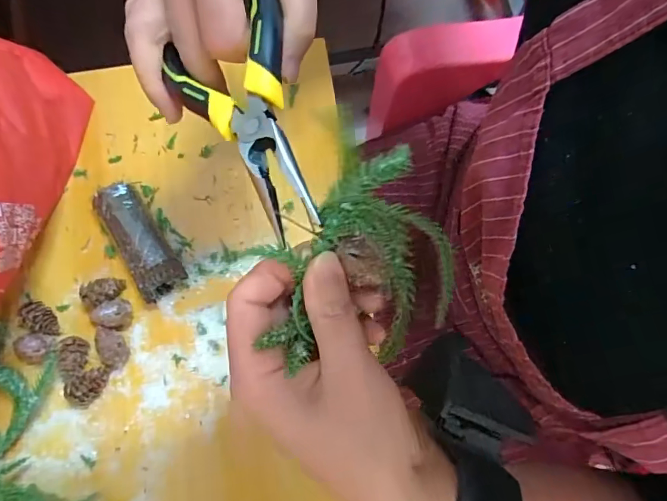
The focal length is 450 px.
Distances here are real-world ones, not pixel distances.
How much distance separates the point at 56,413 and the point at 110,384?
0.047m

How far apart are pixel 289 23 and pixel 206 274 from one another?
23.7 centimetres

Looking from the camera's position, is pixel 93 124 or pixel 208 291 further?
pixel 93 124

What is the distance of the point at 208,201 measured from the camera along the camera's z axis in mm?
410

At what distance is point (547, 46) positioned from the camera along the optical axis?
0.730 ft

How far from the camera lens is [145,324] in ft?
1.256

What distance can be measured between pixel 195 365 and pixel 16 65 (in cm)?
30.9

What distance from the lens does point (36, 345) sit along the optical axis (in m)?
0.362

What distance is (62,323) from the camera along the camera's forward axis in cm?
38.8

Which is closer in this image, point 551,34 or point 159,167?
point 551,34

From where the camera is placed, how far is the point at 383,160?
7.39 inches

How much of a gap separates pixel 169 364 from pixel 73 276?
120mm

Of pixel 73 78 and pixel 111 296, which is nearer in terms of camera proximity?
pixel 111 296

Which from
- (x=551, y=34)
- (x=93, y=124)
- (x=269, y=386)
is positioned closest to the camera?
(x=269, y=386)

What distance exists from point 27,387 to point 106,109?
0.264 metres

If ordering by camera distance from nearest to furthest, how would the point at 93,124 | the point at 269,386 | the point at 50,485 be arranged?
1. the point at 269,386
2. the point at 50,485
3. the point at 93,124

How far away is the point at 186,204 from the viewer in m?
0.412

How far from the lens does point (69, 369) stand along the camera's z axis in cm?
36.0

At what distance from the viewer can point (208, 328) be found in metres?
0.380

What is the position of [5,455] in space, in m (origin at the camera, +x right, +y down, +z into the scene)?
(-0.265, 0.165, 0.360)

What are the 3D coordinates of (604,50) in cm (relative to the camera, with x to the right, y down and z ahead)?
(12.1, -8.9, 20.0)

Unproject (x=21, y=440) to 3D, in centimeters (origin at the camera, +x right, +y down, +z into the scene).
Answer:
(-25.4, 15.4, 36.3)

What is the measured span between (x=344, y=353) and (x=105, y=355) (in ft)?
0.867
